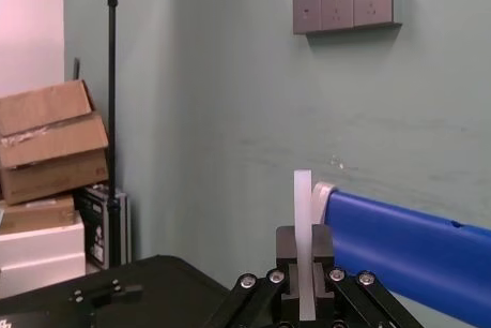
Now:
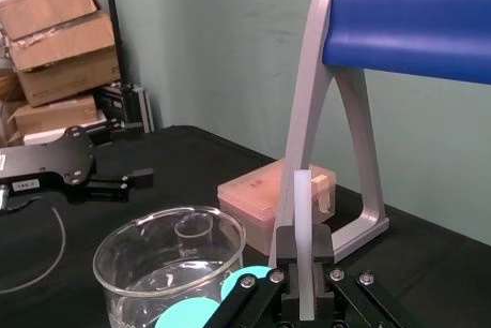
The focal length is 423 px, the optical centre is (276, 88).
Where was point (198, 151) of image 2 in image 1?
[183, 292]
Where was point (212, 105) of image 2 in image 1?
[194, 222]
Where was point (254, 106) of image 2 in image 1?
[237, 230]
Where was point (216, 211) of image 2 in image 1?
out of view
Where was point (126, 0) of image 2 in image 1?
[121, 105]
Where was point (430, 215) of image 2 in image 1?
out of view
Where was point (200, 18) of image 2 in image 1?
[193, 136]
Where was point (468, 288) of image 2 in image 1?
out of view
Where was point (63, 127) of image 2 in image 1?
[37, 229]
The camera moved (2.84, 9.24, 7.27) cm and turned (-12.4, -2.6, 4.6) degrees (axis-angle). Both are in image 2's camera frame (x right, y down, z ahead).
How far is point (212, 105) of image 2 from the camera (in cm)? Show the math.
Same point in image 1: (194, 222)
Lens distortion: small
With the camera's turn undone = (194, 222) rotated by (12.4, 2.6, -4.6) degrees = (224, 131)
Shift in y = 131 - 105 = 26 px
Pixels from centre = 131 - 88 = 43 px
Depth = (focal length * move down - pixels from centre * move ahead) / shift = (423 * 9.24 - 43 * 7.27) / 26 = (3908.52 - 312.61) / 26 = 3595.91 / 26 = 138.3 cm
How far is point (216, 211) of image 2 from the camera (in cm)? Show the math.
Same point in image 1: out of view, so can't triangulate
Depth by eye: about 30.7 cm
